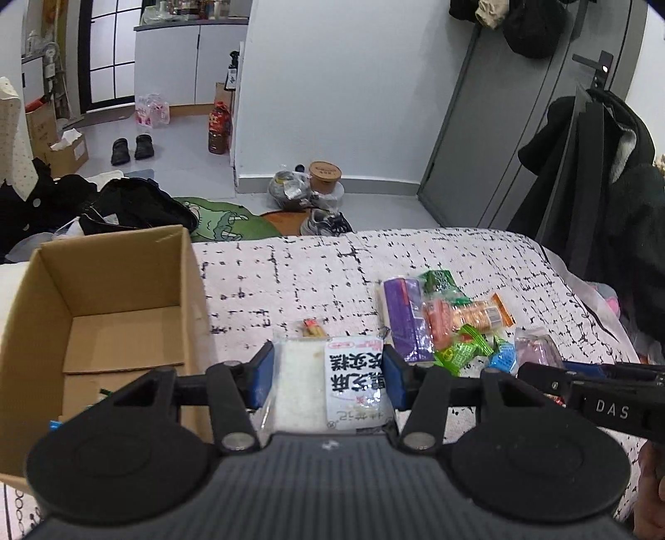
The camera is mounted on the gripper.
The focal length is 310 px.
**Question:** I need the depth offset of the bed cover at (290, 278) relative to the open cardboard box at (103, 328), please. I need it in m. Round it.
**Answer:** Along the depth axis, the bed cover at (290, 278) lies beyond the open cardboard box at (103, 328) by 0.10 meters.

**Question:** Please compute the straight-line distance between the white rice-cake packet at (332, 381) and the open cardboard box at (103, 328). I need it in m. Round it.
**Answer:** The distance from the white rice-cake packet at (332, 381) to the open cardboard box at (103, 328) is 0.26 meters.

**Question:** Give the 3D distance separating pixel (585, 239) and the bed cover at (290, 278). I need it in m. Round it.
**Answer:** The distance from pixel (585, 239) to the bed cover at (290, 278) is 0.48 meters.

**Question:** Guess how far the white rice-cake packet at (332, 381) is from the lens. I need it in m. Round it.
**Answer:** The camera's distance to the white rice-cake packet at (332, 381) comes out to 0.13 meters.

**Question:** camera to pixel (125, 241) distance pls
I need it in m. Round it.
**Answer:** The camera sees pixel (125, 241) at a depth of 0.22 meters.

